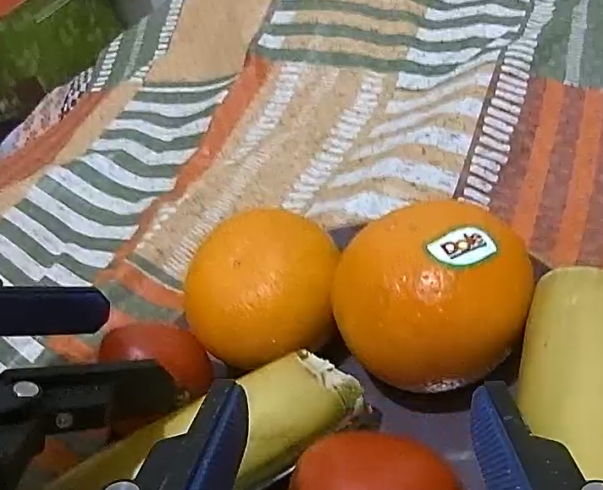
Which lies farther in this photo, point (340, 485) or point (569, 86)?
point (569, 86)

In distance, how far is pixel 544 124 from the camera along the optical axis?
25.3cm

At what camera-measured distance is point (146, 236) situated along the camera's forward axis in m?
0.279

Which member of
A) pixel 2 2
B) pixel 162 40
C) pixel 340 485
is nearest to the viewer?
pixel 340 485

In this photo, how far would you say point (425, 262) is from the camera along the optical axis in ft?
0.493

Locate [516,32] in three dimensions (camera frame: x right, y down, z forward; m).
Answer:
(0.135, -0.140, 0.299)

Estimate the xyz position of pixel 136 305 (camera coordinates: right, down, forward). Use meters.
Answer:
(-0.084, 0.030, 0.257)

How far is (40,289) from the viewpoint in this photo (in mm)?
178

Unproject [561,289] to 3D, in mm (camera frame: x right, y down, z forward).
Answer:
(75, 12, 139)

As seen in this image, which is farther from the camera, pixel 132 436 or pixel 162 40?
pixel 162 40

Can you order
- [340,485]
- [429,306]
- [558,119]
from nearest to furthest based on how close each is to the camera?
1. [340,485]
2. [429,306]
3. [558,119]

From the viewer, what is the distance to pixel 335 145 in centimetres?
31.1

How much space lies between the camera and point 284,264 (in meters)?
0.185

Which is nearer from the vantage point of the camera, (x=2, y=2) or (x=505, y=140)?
(x=505, y=140)

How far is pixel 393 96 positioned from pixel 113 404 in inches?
10.17

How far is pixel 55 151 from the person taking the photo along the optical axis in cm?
41.2

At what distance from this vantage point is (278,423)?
154 millimetres

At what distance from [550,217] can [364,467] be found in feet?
0.518

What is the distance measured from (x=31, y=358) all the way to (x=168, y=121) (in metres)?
0.210

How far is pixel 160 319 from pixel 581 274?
186mm

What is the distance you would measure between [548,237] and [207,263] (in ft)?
0.483

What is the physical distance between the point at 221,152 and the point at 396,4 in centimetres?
17.3

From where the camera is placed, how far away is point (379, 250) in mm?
166
